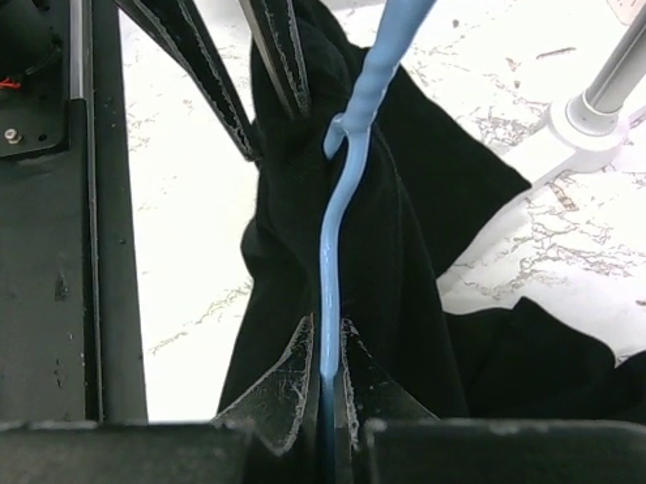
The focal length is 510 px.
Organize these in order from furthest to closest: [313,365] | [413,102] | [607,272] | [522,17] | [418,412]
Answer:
[522,17], [413,102], [607,272], [313,365], [418,412]

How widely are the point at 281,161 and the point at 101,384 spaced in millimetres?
241

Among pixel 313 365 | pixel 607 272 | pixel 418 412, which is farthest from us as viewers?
pixel 607 272

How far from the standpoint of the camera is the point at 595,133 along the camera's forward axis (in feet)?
1.13

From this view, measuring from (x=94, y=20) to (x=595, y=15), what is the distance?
437 mm

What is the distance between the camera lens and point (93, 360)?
32.3cm

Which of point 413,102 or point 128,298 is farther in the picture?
point 413,102

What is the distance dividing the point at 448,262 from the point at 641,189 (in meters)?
0.16

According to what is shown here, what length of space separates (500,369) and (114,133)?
329 millimetres

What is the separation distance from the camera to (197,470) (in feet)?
0.11

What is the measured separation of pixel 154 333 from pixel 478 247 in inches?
8.65

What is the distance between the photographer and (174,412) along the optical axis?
0.30 meters

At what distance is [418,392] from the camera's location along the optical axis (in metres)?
0.18

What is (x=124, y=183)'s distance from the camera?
1.253 feet

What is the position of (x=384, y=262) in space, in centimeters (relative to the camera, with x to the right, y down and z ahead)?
(1.8, 0.6, 15.3)

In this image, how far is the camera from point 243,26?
1.454ft

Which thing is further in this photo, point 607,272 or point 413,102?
point 413,102

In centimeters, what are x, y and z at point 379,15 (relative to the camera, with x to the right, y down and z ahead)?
(4.9, -19.5, 44.4)

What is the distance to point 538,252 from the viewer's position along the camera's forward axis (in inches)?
13.32

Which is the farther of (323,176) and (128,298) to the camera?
(128,298)

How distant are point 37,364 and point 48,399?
0.080 ft

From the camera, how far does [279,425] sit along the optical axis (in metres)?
0.07

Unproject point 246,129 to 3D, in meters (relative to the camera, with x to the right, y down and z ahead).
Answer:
(-0.020, -0.029, 0.135)
